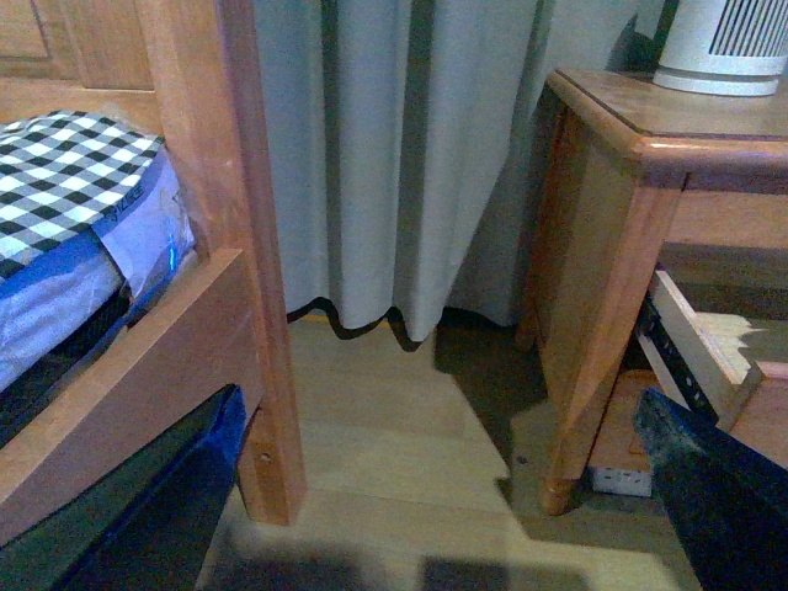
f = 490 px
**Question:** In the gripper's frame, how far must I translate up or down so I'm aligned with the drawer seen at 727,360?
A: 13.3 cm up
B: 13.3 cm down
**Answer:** B: 13.3 cm down

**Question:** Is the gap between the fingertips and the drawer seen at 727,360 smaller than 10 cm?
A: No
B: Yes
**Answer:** A: No

